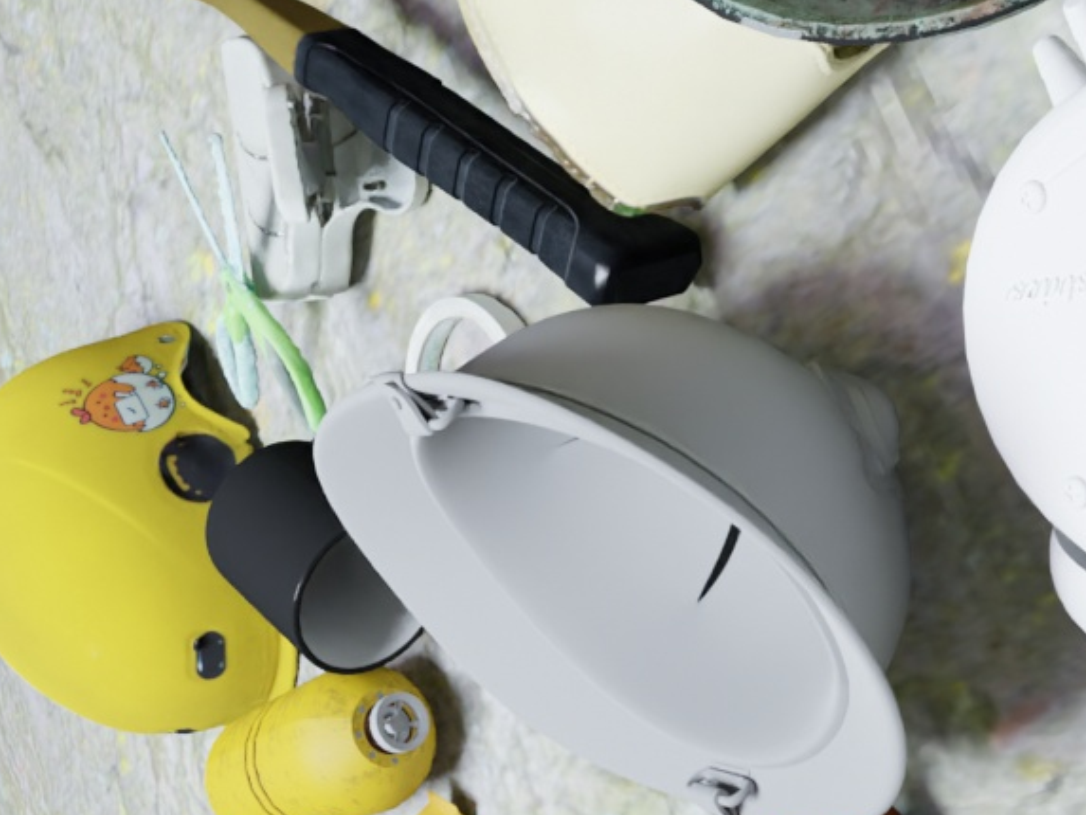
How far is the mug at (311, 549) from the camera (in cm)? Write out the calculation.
Endpoints: (253, 450), (383, 666)
Actual span ≈ 11.4 cm
Span in the image = √((383 - 253)² + (666 - 450)²) = 252 px
Focal length ≈ 1740 px
Depth = focal length × actual span / span in the image = 1740 × 11.4 / 252 = 78.7 cm
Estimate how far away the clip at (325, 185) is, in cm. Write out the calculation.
Endpoints: (223, 43), (420, 206)
Actual span ≈ 11.5 cm
Span in the image = √((420 - 223)² + (206 - 43)²) = 256 px
Depth = focal length × actual span / span in the image = 1740 × 11.5 / 256 = 78.2 cm
